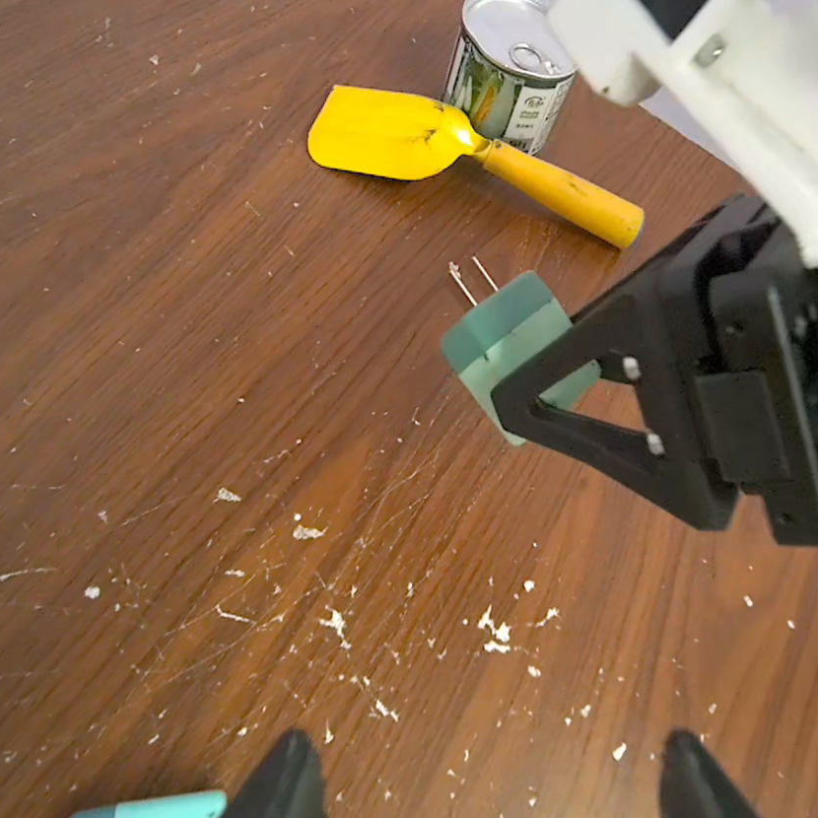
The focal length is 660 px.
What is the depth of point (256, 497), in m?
0.281
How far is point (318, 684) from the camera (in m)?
0.254
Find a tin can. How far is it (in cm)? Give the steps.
Position in the image: (509, 79)
Opposite edges: (456, 45), (569, 87)
Size in pixels = sqrt((569 - 456)^2 + (87 - 45)^2) = 121 px
Physical size: about 6.8 cm
Depth = focal length * physical size / size in pixels = 660 * 6.8 / 121 = 37.1 cm
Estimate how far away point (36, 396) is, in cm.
27.4
